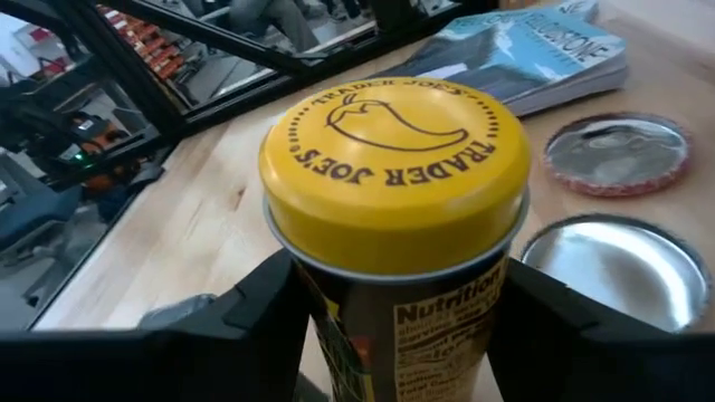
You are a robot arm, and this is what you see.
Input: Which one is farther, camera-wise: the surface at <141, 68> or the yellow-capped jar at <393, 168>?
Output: surface at <141, 68>
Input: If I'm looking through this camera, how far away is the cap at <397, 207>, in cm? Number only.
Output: 4.9
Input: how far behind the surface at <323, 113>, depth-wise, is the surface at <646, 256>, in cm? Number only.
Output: 6.9
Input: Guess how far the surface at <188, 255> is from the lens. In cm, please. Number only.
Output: 29.3
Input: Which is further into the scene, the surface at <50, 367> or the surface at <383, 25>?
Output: surface at <383, 25>
